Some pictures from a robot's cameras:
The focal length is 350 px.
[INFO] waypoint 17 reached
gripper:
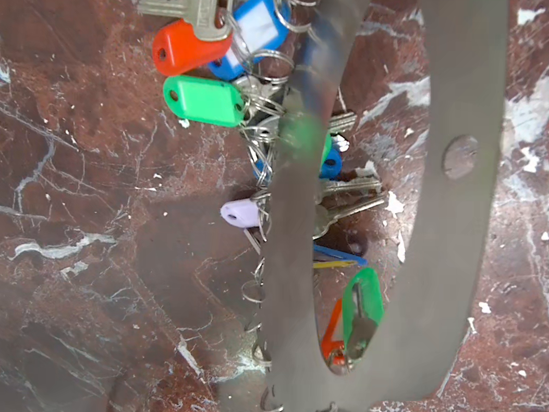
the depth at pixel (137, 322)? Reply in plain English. Maybe 31.4 centimetres.
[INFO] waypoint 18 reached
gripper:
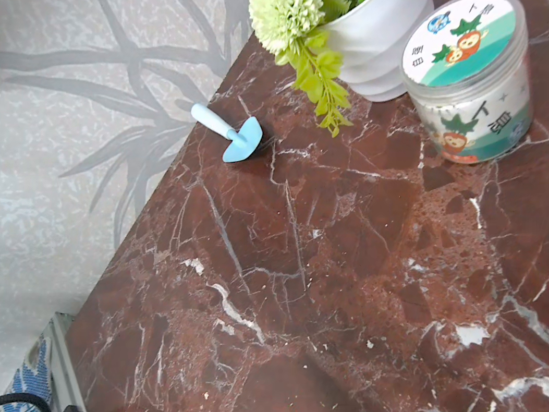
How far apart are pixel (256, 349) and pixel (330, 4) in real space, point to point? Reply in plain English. I get 30.0 centimetres.
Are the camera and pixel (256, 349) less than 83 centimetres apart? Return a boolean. true
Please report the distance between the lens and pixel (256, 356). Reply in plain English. 34.6 centimetres from the camera.
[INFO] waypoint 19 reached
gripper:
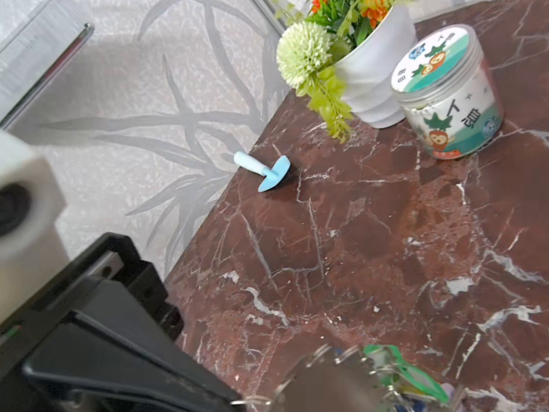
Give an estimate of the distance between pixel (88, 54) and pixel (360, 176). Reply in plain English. Roughly 54.0 centimetres.
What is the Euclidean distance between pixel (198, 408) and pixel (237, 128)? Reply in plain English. It comes to 73.8 centimetres.
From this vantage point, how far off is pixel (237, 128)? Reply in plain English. It's roughly 83.1 centimetres from the lens.
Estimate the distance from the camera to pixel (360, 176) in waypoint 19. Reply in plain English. I'd estimate 45.0 centimetres.
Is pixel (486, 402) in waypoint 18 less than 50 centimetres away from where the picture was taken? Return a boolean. true
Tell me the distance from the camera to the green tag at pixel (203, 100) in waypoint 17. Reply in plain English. 19.5 centimetres.
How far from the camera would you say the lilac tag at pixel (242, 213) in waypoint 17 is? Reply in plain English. Looks like 21.5 centimetres.
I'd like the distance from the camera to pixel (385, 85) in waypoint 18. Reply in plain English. Around 35.8 centimetres.
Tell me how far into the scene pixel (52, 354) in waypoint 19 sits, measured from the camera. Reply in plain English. Around 14.0 centimetres.
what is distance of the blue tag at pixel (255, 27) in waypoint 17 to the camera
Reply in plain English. It's 17.2 centimetres away.
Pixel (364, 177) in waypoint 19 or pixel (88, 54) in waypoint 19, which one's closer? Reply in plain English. Pixel (364, 177) in waypoint 19 is the nearer one.
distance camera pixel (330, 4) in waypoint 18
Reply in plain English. It's 29.5 centimetres away.
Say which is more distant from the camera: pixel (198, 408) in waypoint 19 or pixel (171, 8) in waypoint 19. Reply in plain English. I think pixel (171, 8) in waypoint 19.
